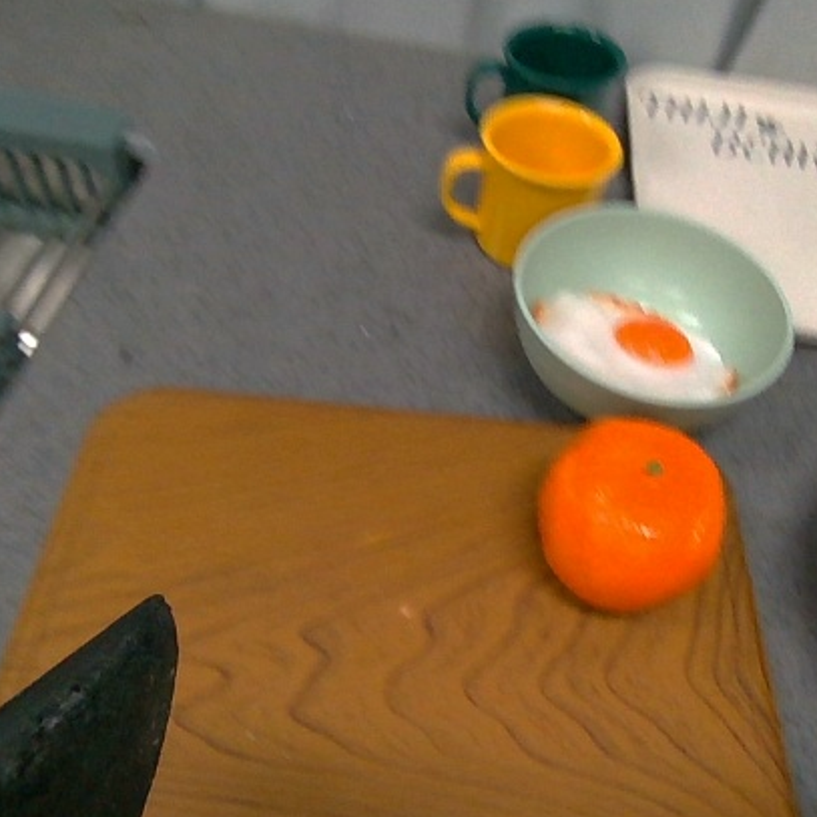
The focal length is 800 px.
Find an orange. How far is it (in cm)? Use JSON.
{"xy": [629, 494], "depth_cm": 29.6}
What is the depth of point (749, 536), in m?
0.38
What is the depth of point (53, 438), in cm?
37.1
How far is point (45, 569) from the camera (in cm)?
32.1
